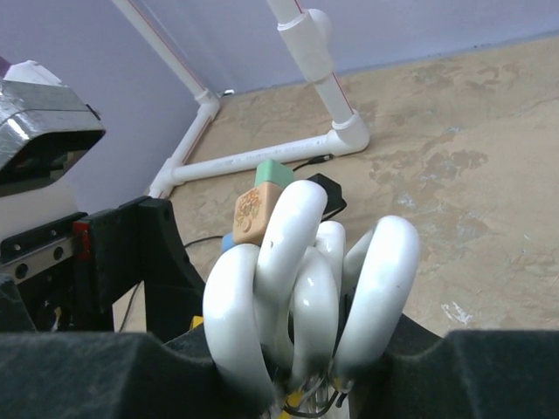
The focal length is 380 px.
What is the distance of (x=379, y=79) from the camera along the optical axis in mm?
539

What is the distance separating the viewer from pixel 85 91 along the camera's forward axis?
0.69m

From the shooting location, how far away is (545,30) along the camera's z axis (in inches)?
16.80

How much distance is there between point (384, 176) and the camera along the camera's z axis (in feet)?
1.36

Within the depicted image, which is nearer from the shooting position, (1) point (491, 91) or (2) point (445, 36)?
(1) point (491, 91)

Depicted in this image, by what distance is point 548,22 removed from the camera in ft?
1.38

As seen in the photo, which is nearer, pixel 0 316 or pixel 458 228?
pixel 0 316

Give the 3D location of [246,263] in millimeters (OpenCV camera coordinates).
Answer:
(-6, 11, 78)

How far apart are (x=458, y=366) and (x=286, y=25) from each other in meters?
0.37

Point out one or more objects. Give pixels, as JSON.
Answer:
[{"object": "looped white cord", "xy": [313, 271]}]

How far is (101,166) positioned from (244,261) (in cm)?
71.2

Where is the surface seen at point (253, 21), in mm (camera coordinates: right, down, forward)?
(-43, -321, 654)

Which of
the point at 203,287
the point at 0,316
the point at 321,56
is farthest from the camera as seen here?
the point at 321,56

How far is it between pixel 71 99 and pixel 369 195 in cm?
31.1

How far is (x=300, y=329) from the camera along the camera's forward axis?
0.08 meters

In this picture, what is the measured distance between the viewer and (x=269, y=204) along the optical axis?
366 mm

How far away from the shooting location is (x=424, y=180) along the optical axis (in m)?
0.38

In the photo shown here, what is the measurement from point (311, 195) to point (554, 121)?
36.6cm
